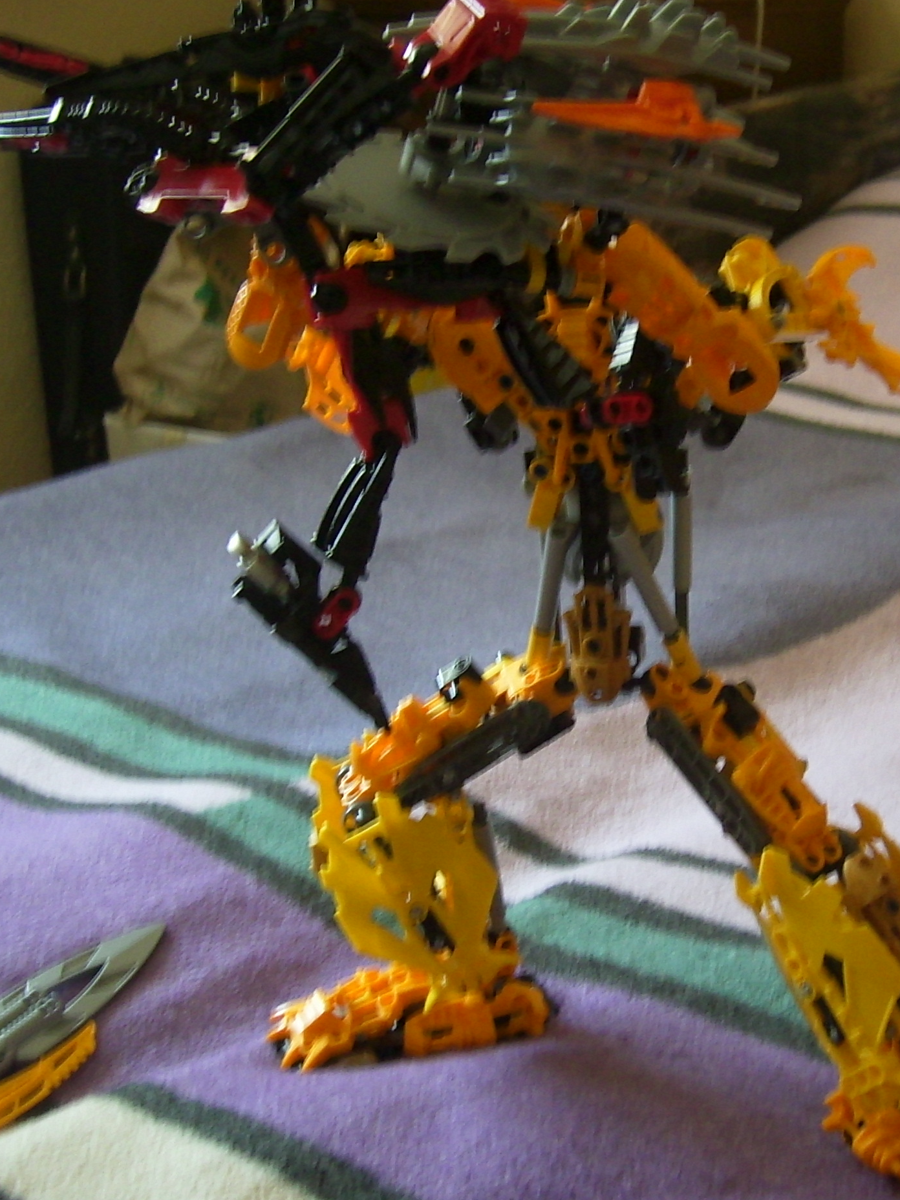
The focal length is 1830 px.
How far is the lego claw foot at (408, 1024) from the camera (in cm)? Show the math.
Endpoints: (268, 1033), (546, 996)
Real size ≈ 11.1 cm
Size in pixels = √((546 − 268)² + (1033 − 996)²) = 280 px
Depth = focal length × real size / size in pixels = 1830 × 11.1 / 280 = 72.5 cm
